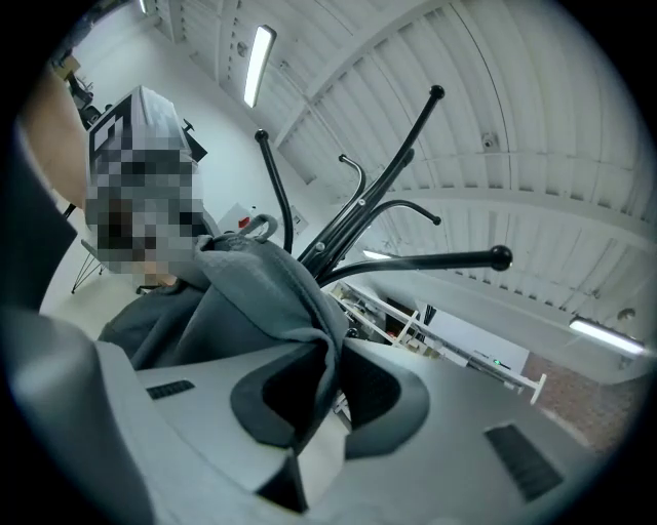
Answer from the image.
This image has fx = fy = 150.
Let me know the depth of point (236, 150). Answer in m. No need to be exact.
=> 2.1
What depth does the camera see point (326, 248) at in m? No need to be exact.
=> 0.2
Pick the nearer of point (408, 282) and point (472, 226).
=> point (472, 226)
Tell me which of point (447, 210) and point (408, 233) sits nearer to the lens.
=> point (447, 210)
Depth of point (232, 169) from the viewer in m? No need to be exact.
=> 2.2
